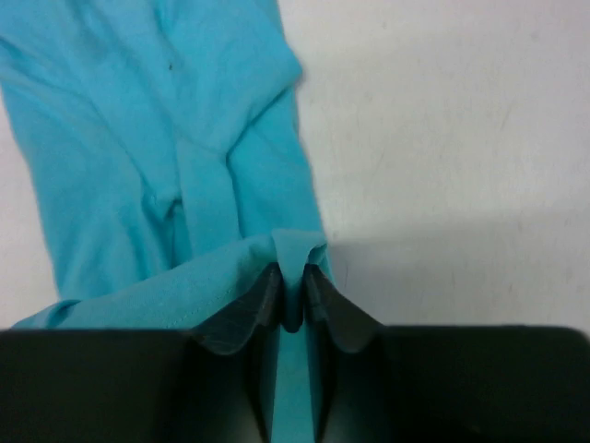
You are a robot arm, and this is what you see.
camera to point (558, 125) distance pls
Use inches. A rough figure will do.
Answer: 9
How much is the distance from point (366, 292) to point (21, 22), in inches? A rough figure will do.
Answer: 12
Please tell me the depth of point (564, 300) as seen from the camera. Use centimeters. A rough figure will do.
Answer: 22
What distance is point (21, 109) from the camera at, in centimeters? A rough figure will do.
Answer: 25
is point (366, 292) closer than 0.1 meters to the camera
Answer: No
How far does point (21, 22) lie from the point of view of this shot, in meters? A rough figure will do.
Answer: 0.25
